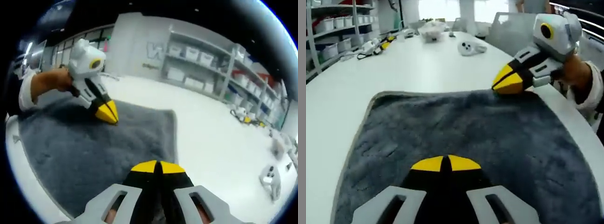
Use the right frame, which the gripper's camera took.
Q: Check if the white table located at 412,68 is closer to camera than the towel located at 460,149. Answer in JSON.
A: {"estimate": false}
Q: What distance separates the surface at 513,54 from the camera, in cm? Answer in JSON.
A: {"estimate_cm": 73.5}
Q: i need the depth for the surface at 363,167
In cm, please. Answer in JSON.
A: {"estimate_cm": 11.0}
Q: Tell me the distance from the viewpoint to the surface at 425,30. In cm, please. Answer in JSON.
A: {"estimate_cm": 62.5}
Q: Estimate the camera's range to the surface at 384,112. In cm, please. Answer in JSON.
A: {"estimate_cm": 18.3}
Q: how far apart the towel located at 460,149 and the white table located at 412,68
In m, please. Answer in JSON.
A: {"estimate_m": 0.301}
